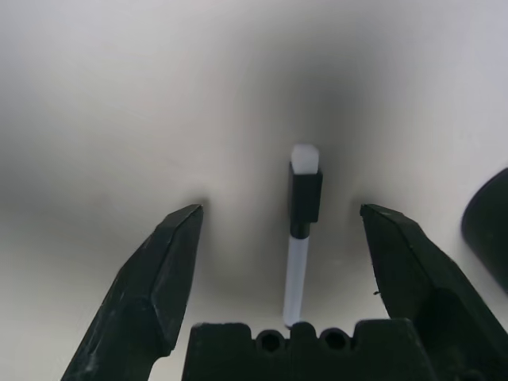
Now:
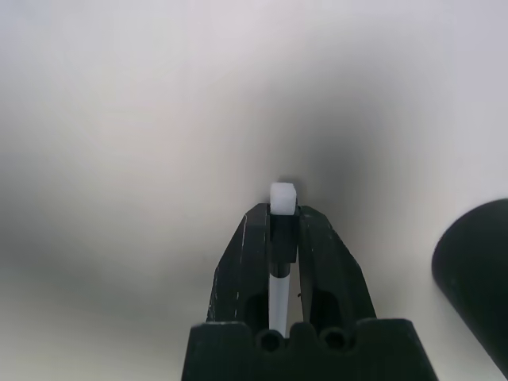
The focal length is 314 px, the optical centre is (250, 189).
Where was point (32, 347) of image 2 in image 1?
[34, 280]
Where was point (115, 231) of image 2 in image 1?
[125, 158]
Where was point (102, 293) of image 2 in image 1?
[109, 227]
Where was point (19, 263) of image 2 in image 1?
[13, 190]
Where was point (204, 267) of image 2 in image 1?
[224, 203]
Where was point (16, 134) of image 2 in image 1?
out of view
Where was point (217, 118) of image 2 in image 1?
[257, 20]
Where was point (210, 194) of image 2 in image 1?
[239, 118]
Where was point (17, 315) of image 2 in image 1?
[14, 247]
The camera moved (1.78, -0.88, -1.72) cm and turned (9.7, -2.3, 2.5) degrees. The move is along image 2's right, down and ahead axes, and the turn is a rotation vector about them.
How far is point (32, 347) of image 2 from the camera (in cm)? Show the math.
In image 1: (34, 280)
Lens distortion: small
Corrected for the turn = (34, 280) rotated by (-9.7, 2.3, -2.5) degrees = (44, 348)
Parallax in x = 44 - 32 = 12 px
Pixels from centre = 44 - 250 = -206 px
Depth = (focal length × move right - pixels from centre × move ahead) / parallax = (314 × 1.78 - (-206) × (-1.72)) / 12 = (558.92 - 354.32) / 12 = 204.6 / 12 = 17.1 cm
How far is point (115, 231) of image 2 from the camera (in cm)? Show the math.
In image 1: (125, 158)
Lens distortion: small
Corrected for the turn = (125, 158) rotated by (-9.7, 2.3, -2.5) degrees = (139, 216)
Parallax in x = 139 - 115 = 24 px
Pixels from centre = 139 - 250 = -111 px
Depth = (focal length × move right - pixels from centre × move ahead) / parallax = (314 × 1.78 - (-111) × (-1.72)) / 24 = (558.92 - 190.92) / 24 = 368 / 24 = 15.3 cm
